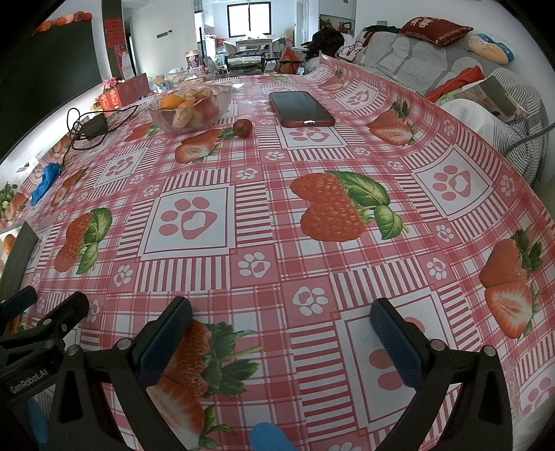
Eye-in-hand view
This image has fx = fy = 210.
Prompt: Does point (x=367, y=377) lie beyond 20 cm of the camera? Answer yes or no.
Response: No

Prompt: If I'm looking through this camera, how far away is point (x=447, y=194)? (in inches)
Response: 6.3 in

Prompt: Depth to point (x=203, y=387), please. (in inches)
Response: 3.3 in

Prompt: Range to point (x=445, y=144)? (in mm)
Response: 168 mm

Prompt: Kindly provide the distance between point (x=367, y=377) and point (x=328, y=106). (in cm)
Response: 36.9 cm

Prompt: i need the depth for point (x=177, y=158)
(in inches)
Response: 8.3 in

